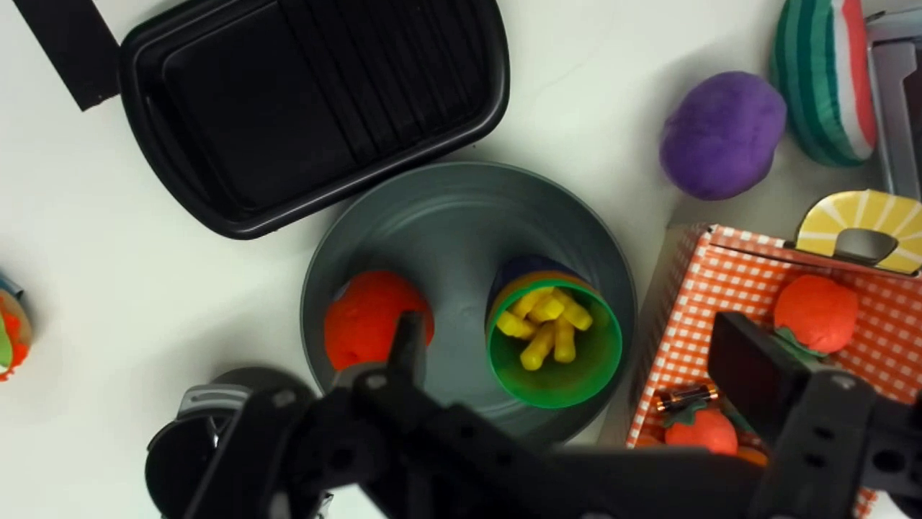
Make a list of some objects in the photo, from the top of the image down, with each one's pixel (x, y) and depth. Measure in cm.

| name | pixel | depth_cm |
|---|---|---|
| black baking tray | [258, 117] | 38.3 |
| purple clay ball | [722, 139] | 33.0 |
| gray round plate | [447, 228] | 40.4 |
| red checkered box | [704, 271] | 40.4 |
| yellow toy french fry | [520, 308] | 35.2 |
| yellow toy french fry | [548, 308] | 32.9 |
| yellow toy french fry | [573, 311] | 34.4 |
| red toy tomato | [821, 313] | 37.2 |
| red toy tomato | [360, 324] | 34.9 |
| yellow toy french fry | [512, 326] | 34.3 |
| green plastic cup | [599, 349] | 32.9 |
| yellow toy french fry | [565, 350] | 34.5 |
| yellow toy french fry | [532, 357] | 34.3 |
| red toy tomato | [709, 429] | 41.0 |

